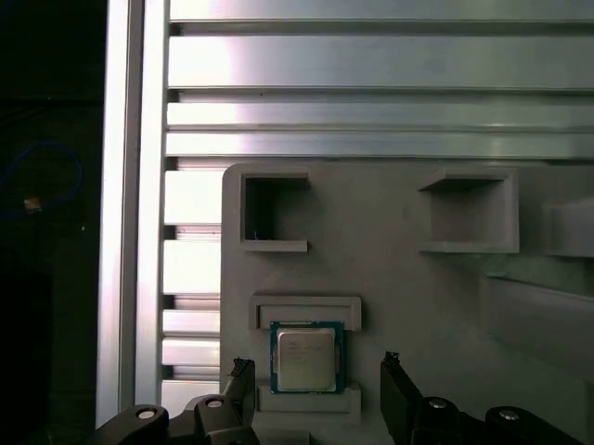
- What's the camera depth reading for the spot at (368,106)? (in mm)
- 209 millimetres
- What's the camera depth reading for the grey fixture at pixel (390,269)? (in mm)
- 198 millimetres
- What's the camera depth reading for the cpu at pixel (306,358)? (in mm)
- 182 millimetres
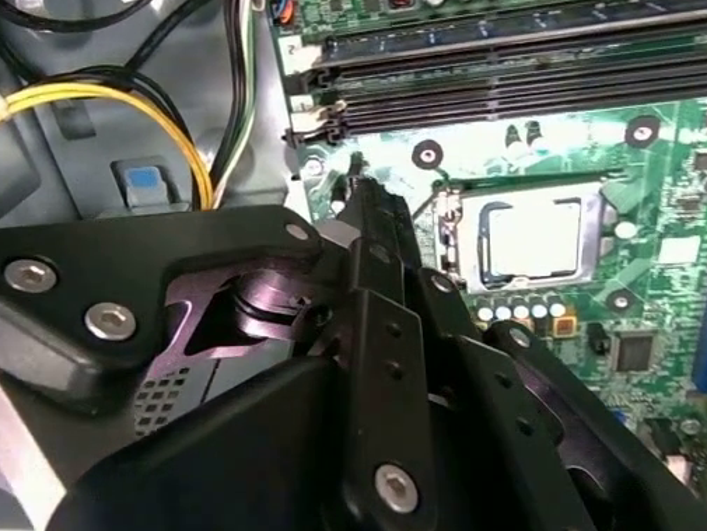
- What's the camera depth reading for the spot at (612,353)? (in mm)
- 254 millimetres
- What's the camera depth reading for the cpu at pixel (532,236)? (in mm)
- 217 millimetres
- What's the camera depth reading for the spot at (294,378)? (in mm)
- 83 millimetres
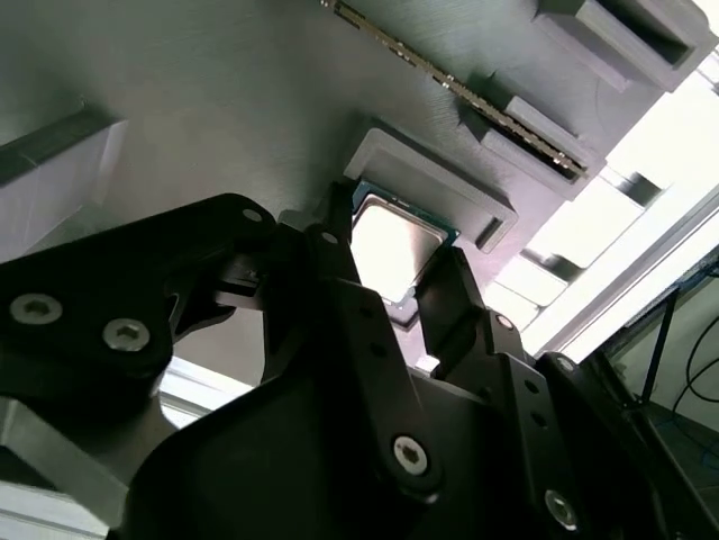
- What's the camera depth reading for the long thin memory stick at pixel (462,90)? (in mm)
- 115 millimetres
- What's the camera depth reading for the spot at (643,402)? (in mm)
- 980 millimetres
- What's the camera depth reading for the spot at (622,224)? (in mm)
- 170 millimetres
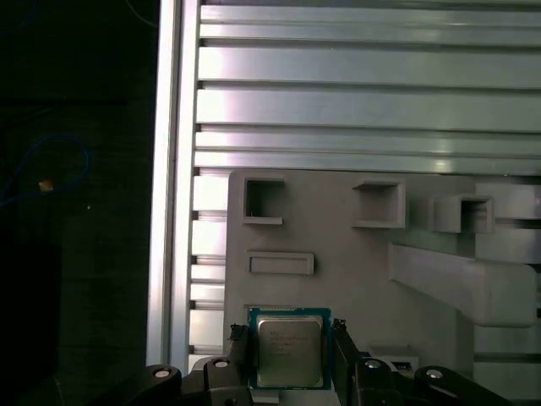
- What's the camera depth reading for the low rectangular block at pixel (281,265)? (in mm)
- 282 millimetres
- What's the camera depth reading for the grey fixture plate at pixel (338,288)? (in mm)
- 291 millimetres
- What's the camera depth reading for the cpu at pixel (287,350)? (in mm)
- 147 millimetres
